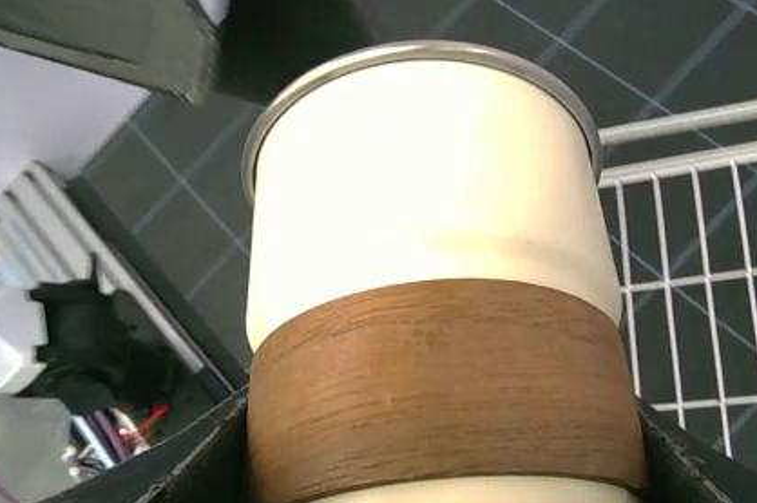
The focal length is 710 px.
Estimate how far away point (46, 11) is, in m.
0.14
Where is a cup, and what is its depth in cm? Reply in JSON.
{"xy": [448, 444], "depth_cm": 9.7}
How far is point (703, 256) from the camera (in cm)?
52.5
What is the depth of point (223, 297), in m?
0.65
